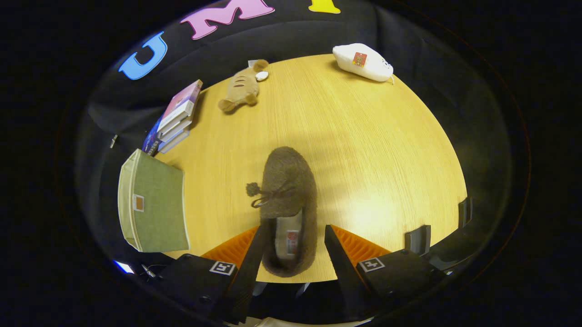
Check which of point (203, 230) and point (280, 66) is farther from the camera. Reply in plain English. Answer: Point (280, 66) sits farther back.
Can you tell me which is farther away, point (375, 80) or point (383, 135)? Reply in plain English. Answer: Point (375, 80) is further.
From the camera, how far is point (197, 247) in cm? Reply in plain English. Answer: It's about 28.3 centimeters away.
